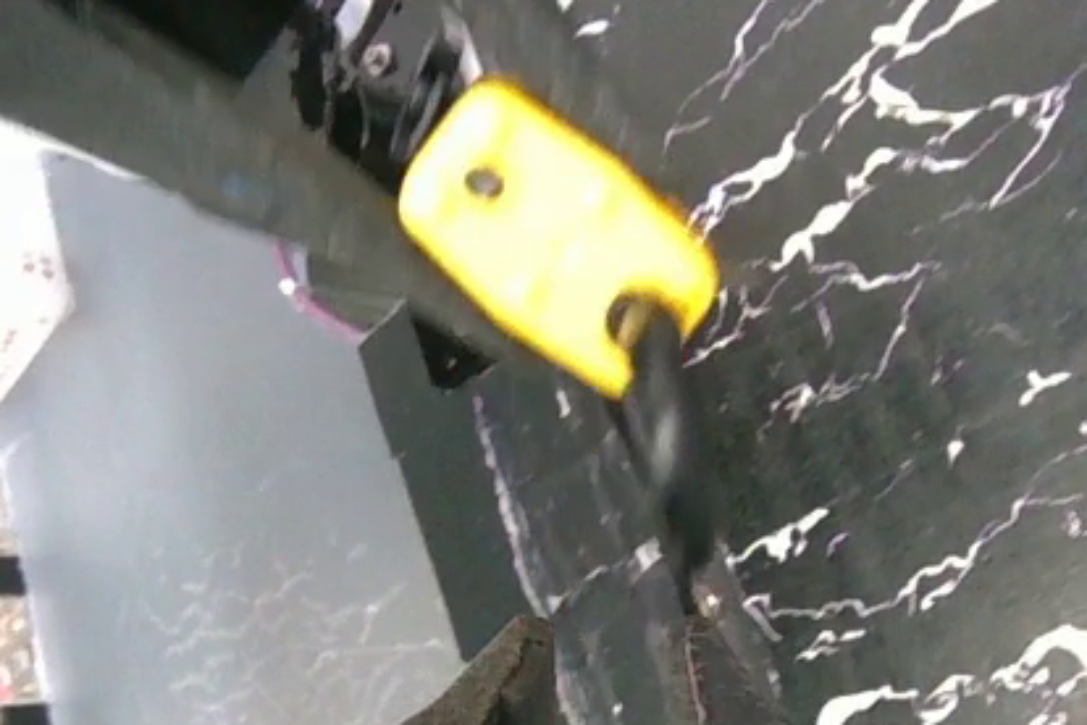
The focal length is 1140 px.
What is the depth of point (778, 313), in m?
0.420
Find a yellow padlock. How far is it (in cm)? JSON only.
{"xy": [534, 216], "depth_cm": 15.7}
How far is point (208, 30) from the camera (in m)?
0.179
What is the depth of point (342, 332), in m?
0.574
